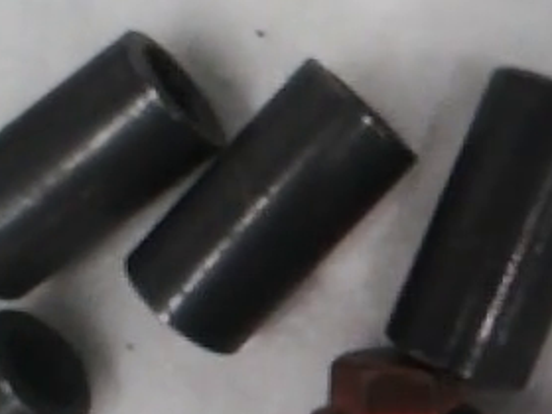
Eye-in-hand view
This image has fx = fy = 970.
Between the surface at [302, 367] and the bolt @ [399, 409], the distance is 2.4 cm.
Comparing the surface at [10, 69] with the surface at [172, 115], the object at greater depth is the surface at [10, 69].
Looking through the camera, the bolt @ [399, 409] is about 10.3 cm away.
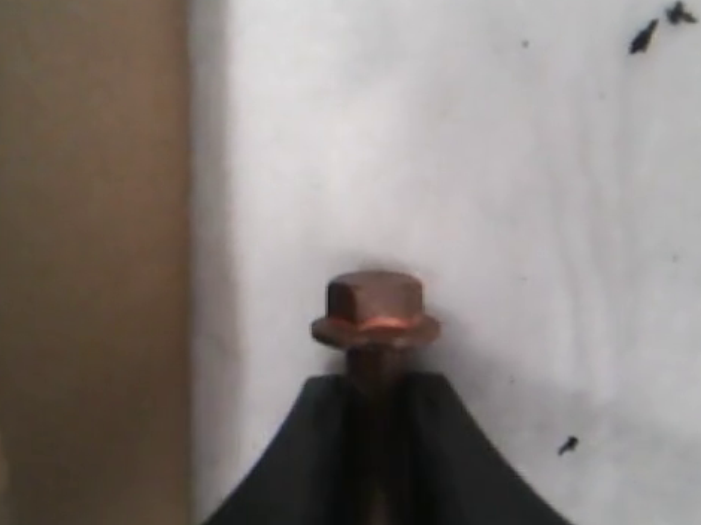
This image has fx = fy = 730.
Between the cardboard box @ [82, 205] and the bolt @ [375, 316], the distance is 4.3 cm.
Comparing the cardboard box @ [82, 205] with the surface at [316, 188], the object at greater depth is the surface at [316, 188].
Looking through the camera, the bolt @ [375, 316] is about 10.6 cm away.
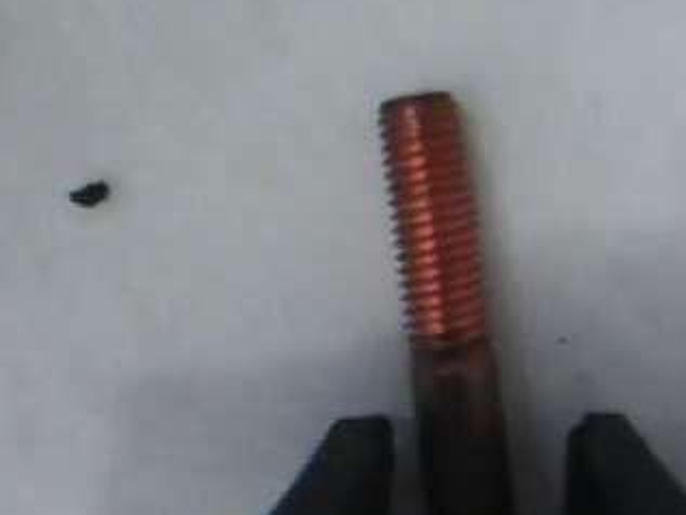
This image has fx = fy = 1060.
Between the surface at [468, 102] and the loose bolt @ [436, 223], the distance is 1.5 cm.
Looking through the camera, the loose bolt @ [436, 223] is about 11.1 cm away.
